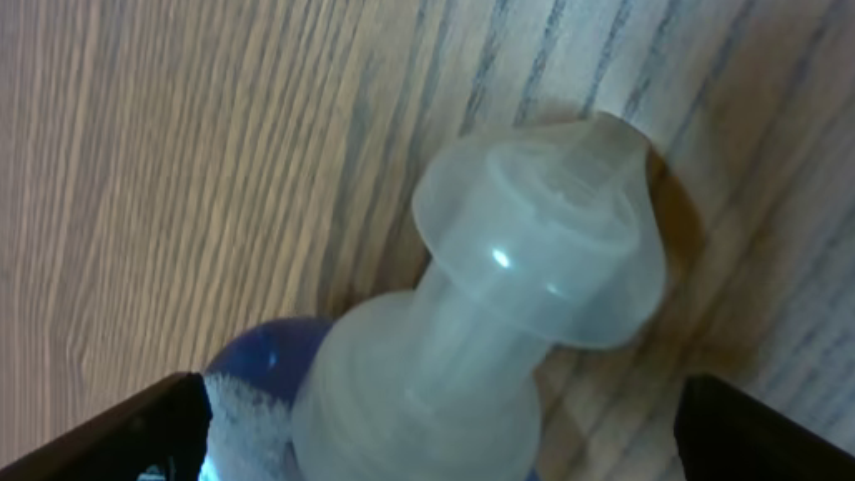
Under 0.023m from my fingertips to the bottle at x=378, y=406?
Yes
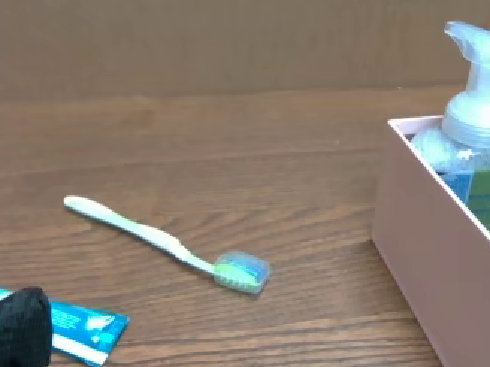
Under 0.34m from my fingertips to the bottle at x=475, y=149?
Yes
